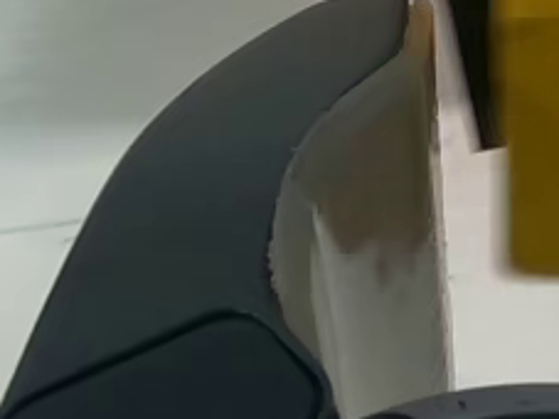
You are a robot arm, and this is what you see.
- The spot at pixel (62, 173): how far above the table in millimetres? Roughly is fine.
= 0
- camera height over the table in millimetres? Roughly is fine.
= 188
